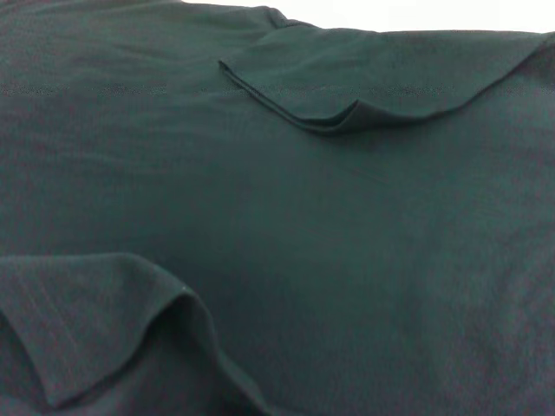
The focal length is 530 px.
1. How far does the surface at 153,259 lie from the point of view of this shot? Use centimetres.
roughly 29.1 centimetres
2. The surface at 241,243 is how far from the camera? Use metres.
roughly 0.293 metres
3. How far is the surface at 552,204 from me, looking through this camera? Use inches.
roughly 11.5 inches
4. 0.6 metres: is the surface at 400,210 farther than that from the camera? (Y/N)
N
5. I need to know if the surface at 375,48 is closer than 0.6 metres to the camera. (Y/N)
Y
